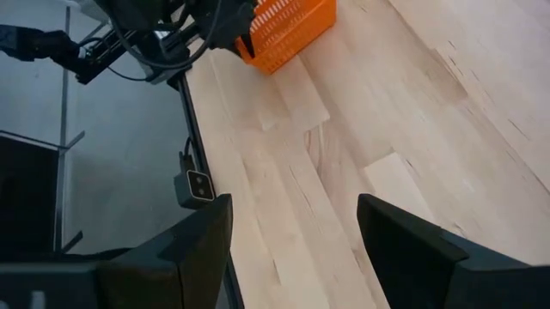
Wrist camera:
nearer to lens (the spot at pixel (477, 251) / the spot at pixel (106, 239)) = the spot at pixel (477, 251)
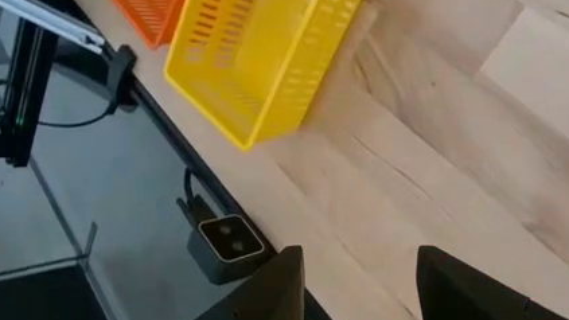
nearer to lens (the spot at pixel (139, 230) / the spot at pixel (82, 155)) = the spot at pixel (139, 230)
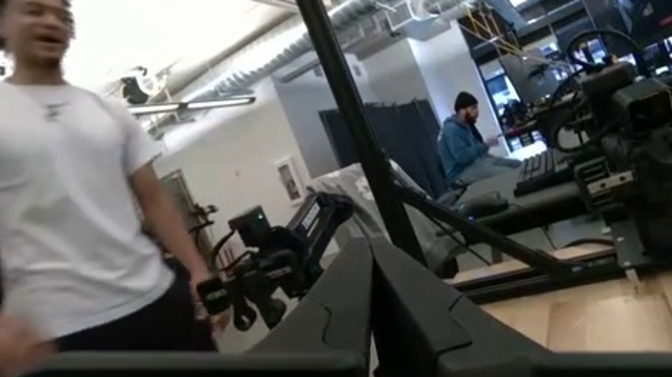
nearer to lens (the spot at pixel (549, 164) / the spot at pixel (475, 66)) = the spot at pixel (549, 164)
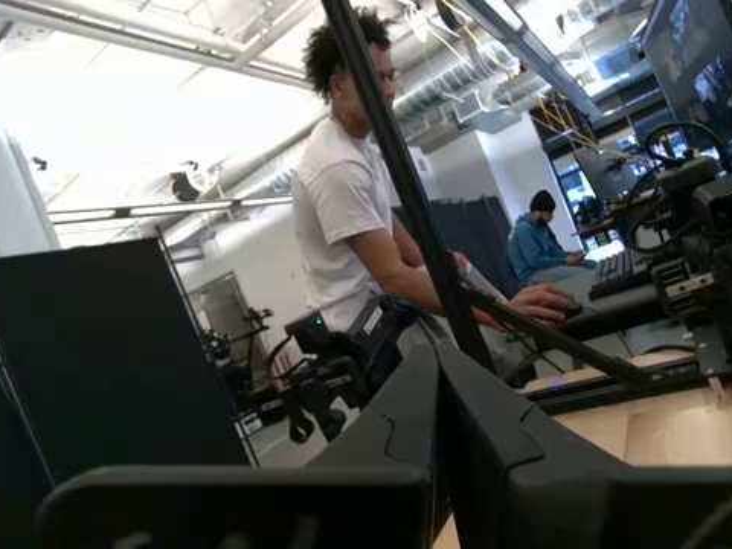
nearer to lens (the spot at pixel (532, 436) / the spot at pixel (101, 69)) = the spot at pixel (532, 436)
